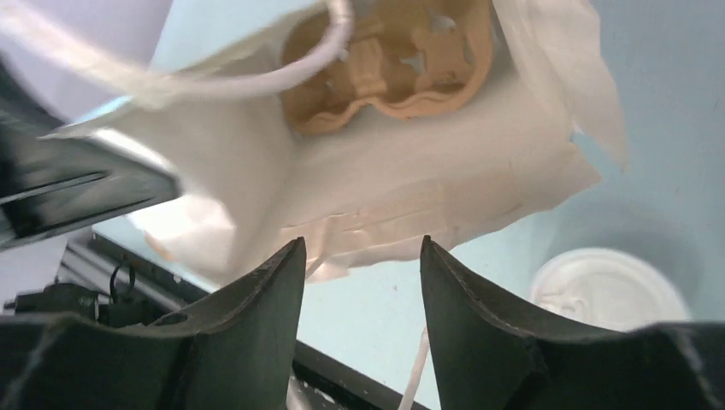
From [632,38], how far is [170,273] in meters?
0.596

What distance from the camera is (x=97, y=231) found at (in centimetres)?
64.6

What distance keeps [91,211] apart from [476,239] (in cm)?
27.8

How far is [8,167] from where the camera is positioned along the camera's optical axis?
0.182m

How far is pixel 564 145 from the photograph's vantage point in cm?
29.7

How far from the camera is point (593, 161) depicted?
0.293 meters

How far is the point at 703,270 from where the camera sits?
0.247 metres

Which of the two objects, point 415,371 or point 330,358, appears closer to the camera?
point 415,371

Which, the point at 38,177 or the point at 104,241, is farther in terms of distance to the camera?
the point at 104,241

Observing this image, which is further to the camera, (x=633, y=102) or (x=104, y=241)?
(x=104, y=241)

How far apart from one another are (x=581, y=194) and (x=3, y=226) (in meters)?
0.368

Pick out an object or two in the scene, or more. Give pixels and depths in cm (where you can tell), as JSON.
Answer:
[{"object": "moulded pulp carrier", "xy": [389, 60]}, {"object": "white lid", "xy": [609, 292], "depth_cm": 24.4}, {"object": "white cord handle", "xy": [256, 81]}]

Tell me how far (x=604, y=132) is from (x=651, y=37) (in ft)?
0.278

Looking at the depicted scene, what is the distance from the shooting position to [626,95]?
291mm

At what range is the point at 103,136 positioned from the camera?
19.0 cm

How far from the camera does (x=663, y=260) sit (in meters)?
0.258

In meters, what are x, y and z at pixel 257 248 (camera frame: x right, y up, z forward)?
(-0.074, -0.030, 0.254)

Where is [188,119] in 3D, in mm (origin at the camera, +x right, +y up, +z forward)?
(-108, 53, 224)
